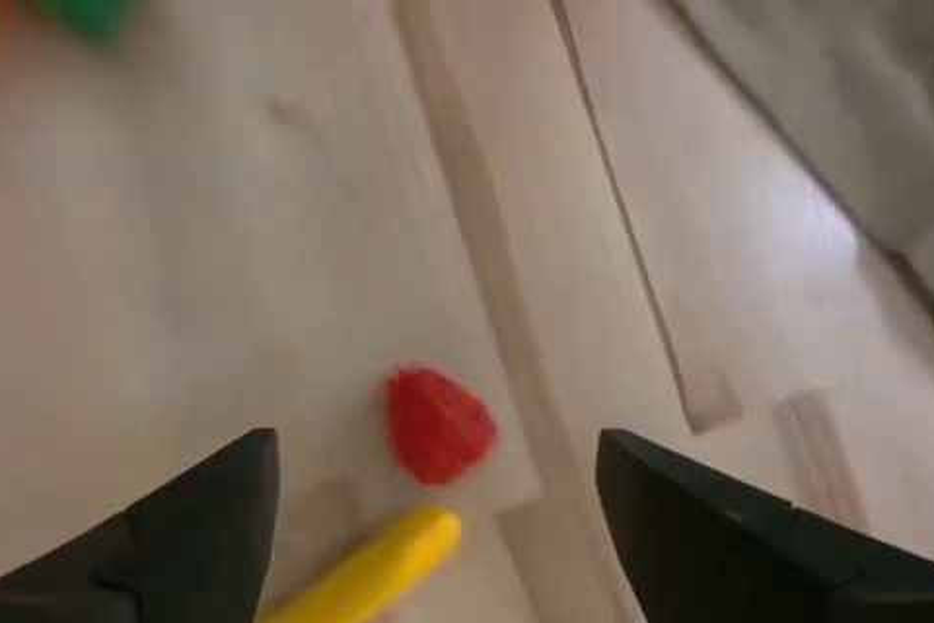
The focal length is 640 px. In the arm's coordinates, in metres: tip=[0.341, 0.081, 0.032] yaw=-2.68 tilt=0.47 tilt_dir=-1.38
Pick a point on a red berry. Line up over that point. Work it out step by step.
Red berry: pixel (438, 427)
Where the gripper would land: (426, 446)
Error right in the picture: about 0.002 m
Error up in the picture: about 0.004 m
Picture right, in the arm's axes = (cos(yaw), sin(yaw)) = (cos(-2.68), sin(-2.68)) = (-0.895, -0.445)
Picture up, in the arm's axes = (-sin(yaw), cos(yaw)) = (0.445, -0.895)
Move = error right * picture right + error up * picture up = 0.002 * (-0.895, -0.445) + 0.004 * (0.445, -0.895) = (0.000, -0.004) m
New position = tip + move = (0.341, 0.081) + (0.000, -0.004) = (0.341, 0.077) m
Length of the move = sqrt(0.000^2 + (-0.004)^2) = 0.004 m
Lined up before moving (within 0.02 m)? 0.004 < 0.02, so yes
